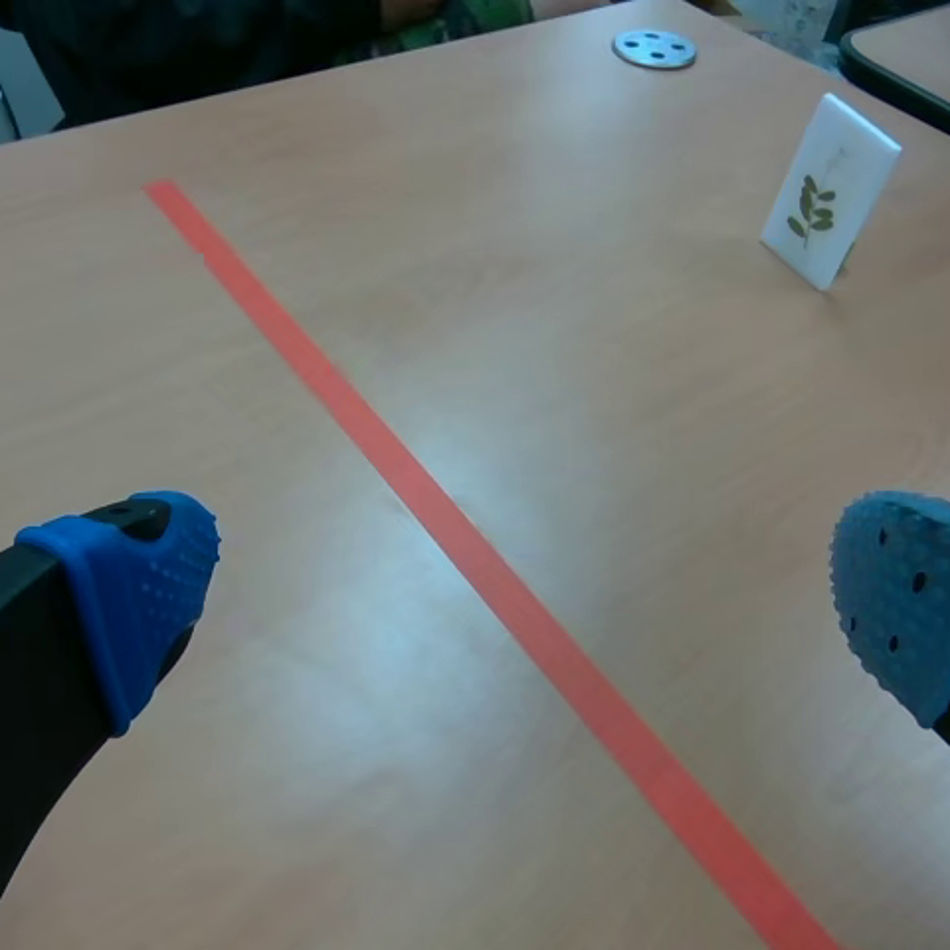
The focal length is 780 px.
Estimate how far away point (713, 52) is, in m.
0.681
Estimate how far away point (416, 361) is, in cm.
41.7
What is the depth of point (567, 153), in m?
0.558
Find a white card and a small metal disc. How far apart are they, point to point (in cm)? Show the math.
White card: pixel (832, 192), depth ≈ 45.7 cm
Small metal disc: pixel (654, 44), depth ≈ 67.7 cm
Gap across the image ≈ 22.2 cm
Depth gap = 67.7 - 45.7 = 22.0 cm
Straight-line distance = √(gap across the image² + depth gap²) = √(22.2² + 22.0²) = 31.3 cm
